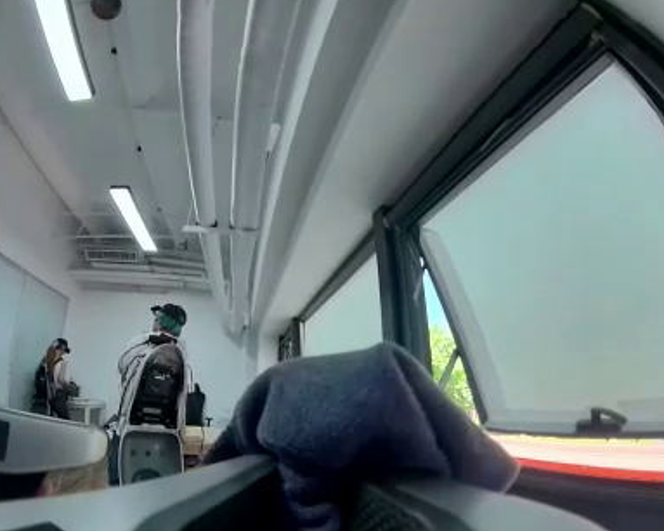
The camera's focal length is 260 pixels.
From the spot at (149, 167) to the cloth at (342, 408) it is 322.9 centimetres.
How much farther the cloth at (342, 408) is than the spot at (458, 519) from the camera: 4.2 centimetres.
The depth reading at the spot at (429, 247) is 92.8 centimetres.
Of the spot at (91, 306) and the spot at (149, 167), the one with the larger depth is the spot at (91, 306).
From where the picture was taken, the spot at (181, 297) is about 358.3 centimetres away.
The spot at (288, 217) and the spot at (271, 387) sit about 134.6 centimetres from each other.
